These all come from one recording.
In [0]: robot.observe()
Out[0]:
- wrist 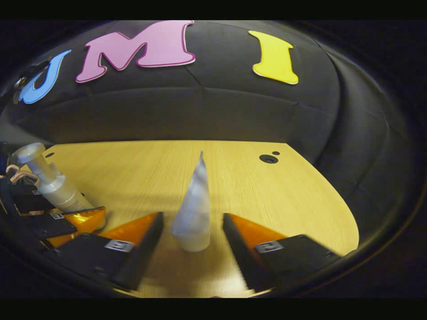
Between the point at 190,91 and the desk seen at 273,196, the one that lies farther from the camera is the point at 190,91.
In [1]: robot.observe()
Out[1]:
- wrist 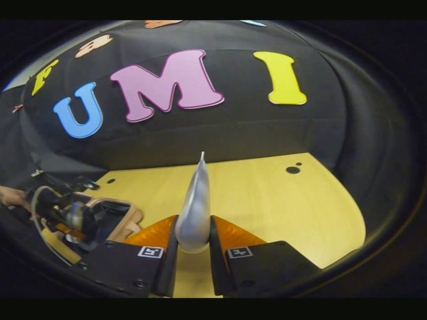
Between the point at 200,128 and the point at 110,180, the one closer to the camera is the point at 200,128.
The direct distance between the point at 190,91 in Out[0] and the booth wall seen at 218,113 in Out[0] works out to 123 mm.
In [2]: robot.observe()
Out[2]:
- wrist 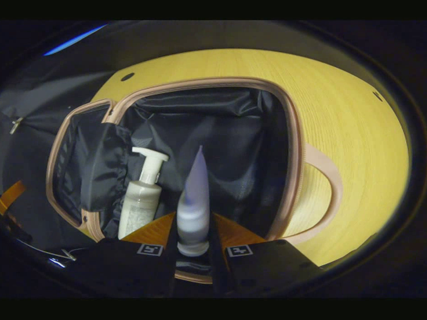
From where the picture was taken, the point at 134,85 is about 317 mm away.
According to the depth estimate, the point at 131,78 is 331 mm from the camera.
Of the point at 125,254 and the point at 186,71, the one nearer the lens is the point at 125,254.
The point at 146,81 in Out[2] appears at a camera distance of 303 mm.
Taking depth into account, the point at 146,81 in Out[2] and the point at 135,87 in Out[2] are 48 mm apart.
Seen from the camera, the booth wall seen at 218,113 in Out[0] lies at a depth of 427 mm.
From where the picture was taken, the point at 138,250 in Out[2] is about 54 mm away.
